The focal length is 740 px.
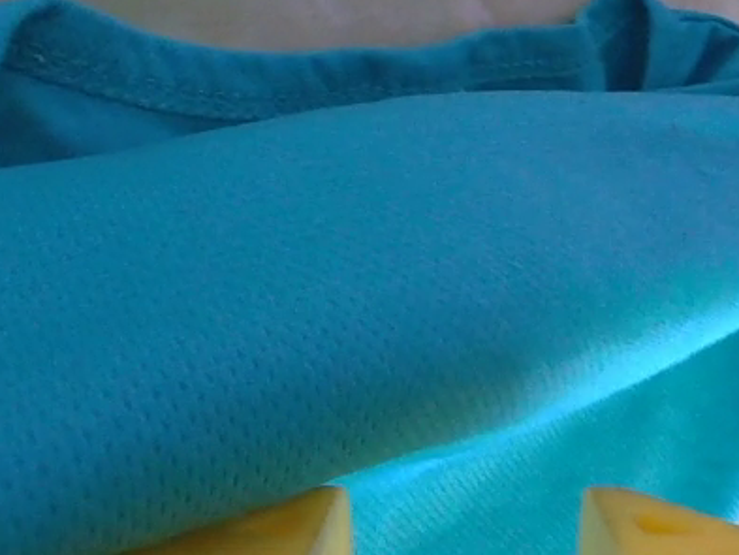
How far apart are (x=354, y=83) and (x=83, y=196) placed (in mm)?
75

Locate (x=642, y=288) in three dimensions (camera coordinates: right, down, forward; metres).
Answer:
(0.041, 0.002, 0.108)

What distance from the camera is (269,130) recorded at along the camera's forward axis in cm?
10.5

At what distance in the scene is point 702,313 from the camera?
0.389ft

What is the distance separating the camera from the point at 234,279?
0.267ft

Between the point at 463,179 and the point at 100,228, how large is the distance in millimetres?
48

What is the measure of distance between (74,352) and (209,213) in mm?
23

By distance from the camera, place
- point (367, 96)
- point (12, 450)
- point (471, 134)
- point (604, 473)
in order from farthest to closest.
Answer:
point (604, 473)
point (367, 96)
point (471, 134)
point (12, 450)

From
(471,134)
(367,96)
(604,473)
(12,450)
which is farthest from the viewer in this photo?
(604,473)

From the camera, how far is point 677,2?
0.21 m

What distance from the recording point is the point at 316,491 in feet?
0.29

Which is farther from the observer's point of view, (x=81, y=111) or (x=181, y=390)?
(x=81, y=111)

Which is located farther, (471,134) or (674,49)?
(674,49)

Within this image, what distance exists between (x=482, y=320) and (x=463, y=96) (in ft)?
0.16

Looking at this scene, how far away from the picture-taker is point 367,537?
135 millimetres

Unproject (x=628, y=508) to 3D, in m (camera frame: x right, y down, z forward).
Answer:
(0.029, 0.026, 0.080)

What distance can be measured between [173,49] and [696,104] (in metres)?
0.11

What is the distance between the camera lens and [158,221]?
0.280ft

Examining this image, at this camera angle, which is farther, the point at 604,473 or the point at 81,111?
the point at 604,473

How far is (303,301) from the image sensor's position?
0.08 meters

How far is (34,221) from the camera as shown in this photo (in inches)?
3.26

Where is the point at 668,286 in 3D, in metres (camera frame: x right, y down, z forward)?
(0.047, 0.002, 0.112)

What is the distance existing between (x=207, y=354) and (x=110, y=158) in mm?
36
